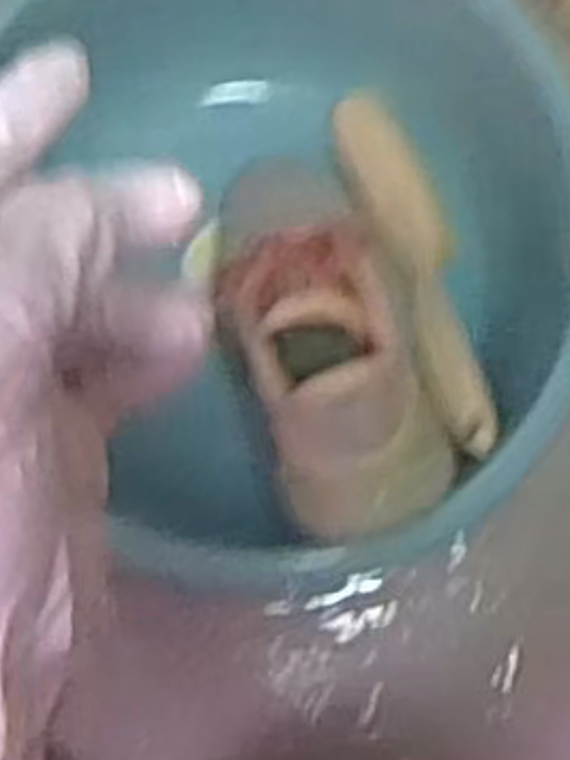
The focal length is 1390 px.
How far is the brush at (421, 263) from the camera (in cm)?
72.6
